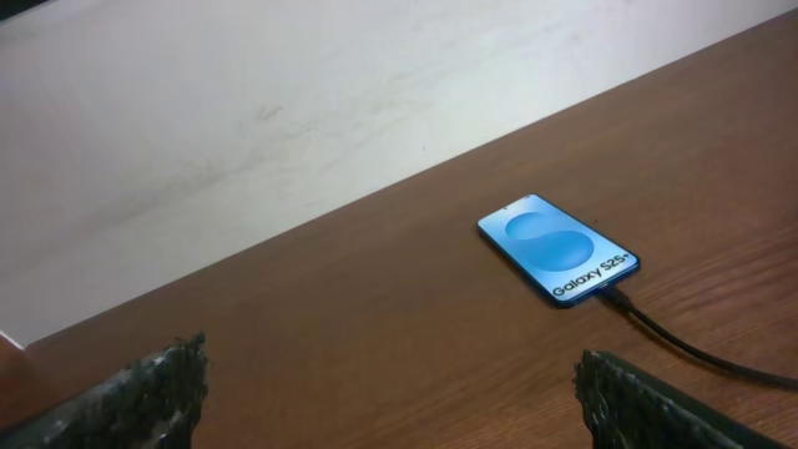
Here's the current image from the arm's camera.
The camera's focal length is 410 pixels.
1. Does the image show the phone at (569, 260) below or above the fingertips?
above
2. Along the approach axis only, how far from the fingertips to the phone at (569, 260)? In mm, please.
224
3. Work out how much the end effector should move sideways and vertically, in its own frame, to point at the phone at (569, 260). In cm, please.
right by 14, then down by 10
